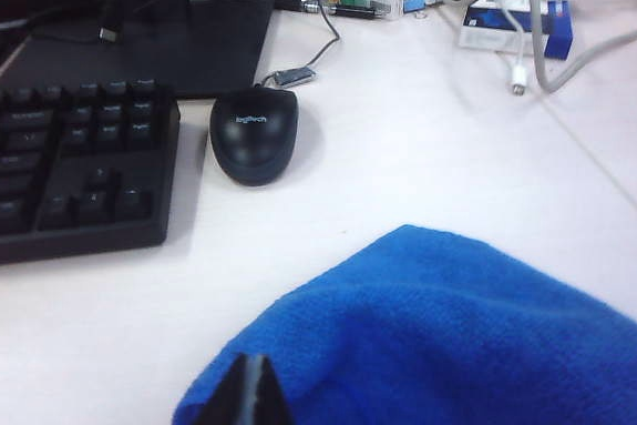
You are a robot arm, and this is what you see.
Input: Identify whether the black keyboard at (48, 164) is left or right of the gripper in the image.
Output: left
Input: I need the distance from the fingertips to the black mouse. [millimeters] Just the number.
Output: 237
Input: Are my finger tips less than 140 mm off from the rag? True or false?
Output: True
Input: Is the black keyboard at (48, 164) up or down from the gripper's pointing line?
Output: down
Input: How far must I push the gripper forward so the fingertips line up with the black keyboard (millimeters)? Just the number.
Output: 200
